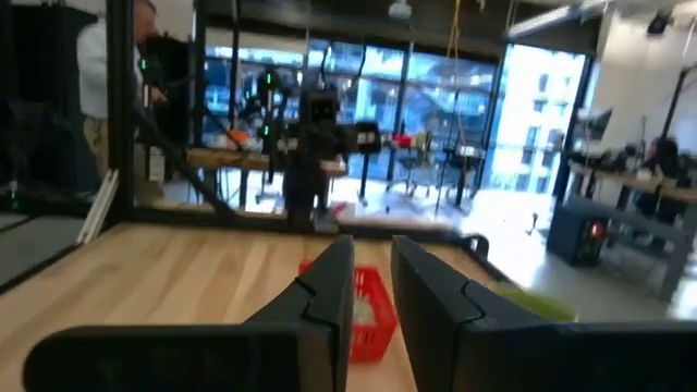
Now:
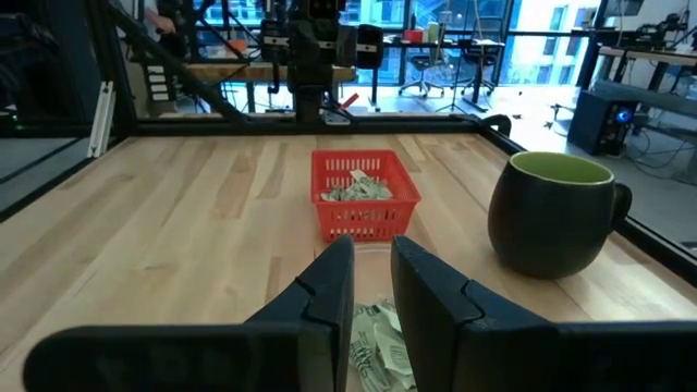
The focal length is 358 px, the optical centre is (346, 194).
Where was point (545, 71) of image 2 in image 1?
[523, 179]
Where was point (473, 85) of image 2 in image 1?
[457, 187]
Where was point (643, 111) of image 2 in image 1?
[614, 227]
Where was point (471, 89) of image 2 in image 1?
[454, 191]
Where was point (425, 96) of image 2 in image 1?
[411, 194]
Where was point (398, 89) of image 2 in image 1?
[385, 186]
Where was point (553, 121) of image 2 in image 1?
[532, 229]
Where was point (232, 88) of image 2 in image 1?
[226, 170]
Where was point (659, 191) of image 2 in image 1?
[637, 307]
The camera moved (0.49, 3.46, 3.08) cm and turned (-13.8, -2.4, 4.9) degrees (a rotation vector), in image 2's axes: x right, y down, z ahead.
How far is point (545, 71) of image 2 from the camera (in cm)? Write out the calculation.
Same point in image 1: (523, 179)
Lens distortion: small
Corrected for the turn = (523, 179) rotated by (13.8, 2.4, -4.9) degrees = (545, 72)
Shift in y = 72 − 71 = 1 px, too small to triangulate
Estimated depth ≈ 418.8 cm
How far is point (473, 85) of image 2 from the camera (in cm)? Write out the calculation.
Same point in image 1: (457, 187)
Lens distortion: small
Corrected for the turn = (457, 187) rotated by (13.8, 2.4, -4.9) degrees = (473, 87)
Shift in y = 87 − 85 = 2 px, too small to triangulate
Estimated depth ≈ 425.2 cm
